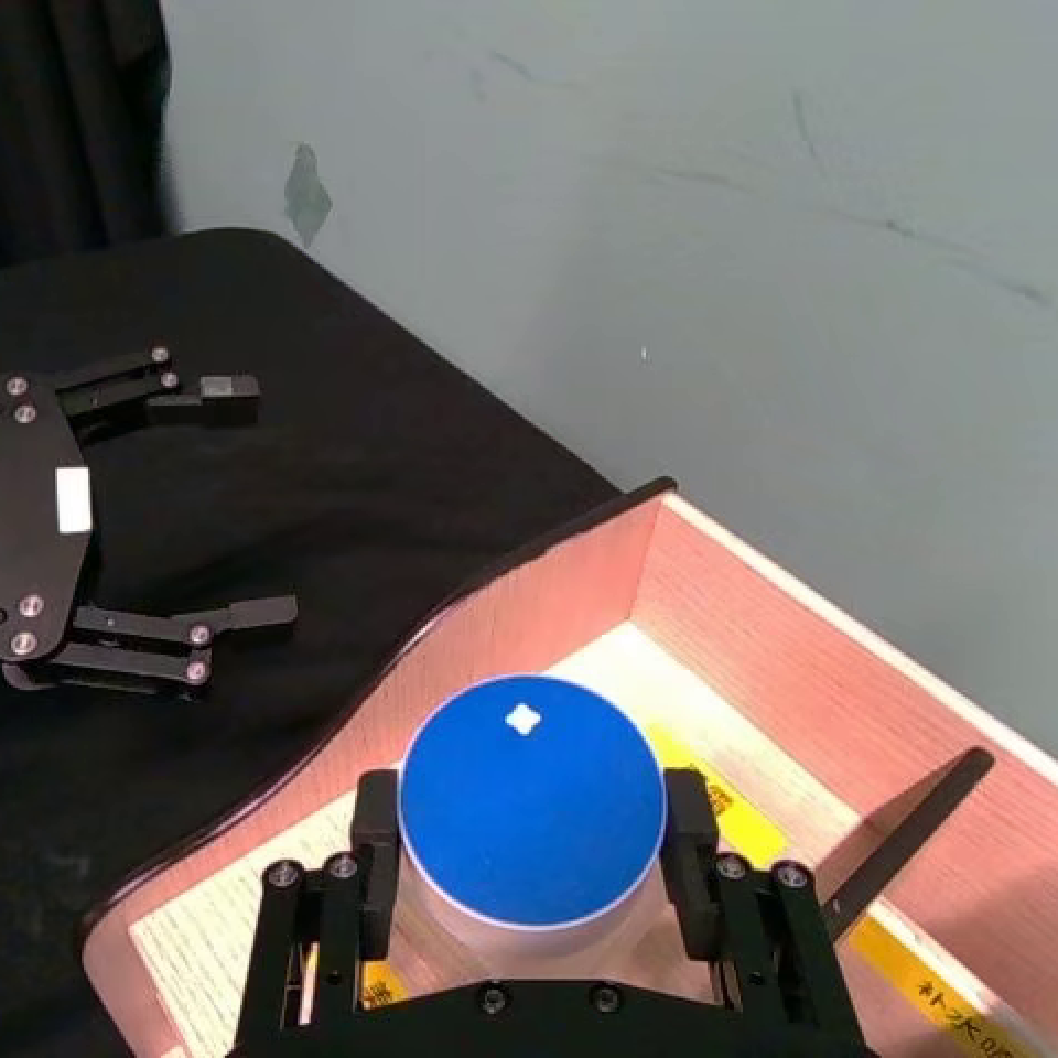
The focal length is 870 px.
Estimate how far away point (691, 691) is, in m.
0.269
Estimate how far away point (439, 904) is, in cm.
14.1
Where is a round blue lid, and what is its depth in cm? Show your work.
Position in the image: (532, 799)
Edges: (400, 802), (664, 802)
Span in pixels = 664 − 400 = 264 px
Real span ≈ 4.5 cm
Distance from the camera = focal length × real span / span in pixels = 870 × 4.5 / 264 = 14.8 cm
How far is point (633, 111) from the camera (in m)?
0.389
